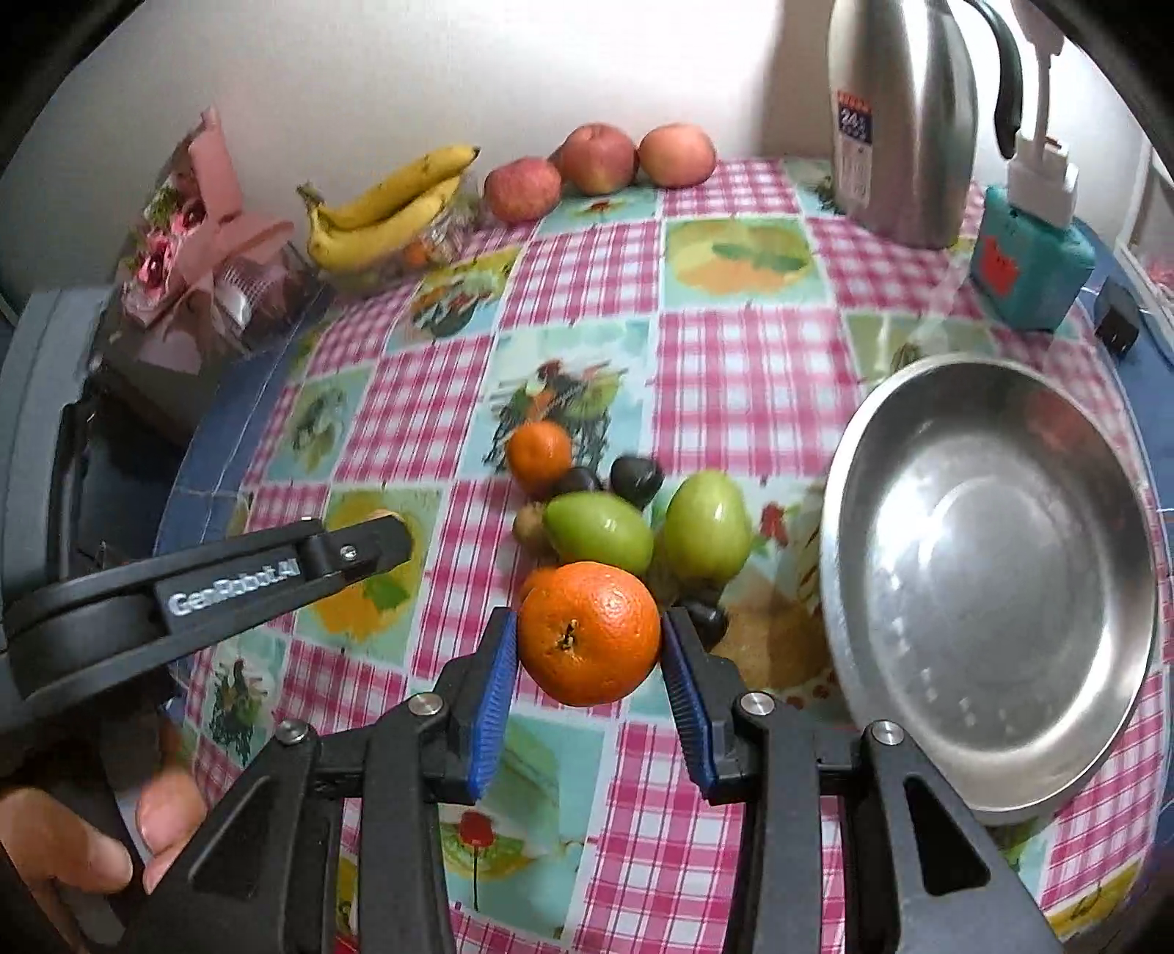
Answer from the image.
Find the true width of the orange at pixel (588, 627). 3.5 cm.
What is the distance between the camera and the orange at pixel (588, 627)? 10.1 cm.
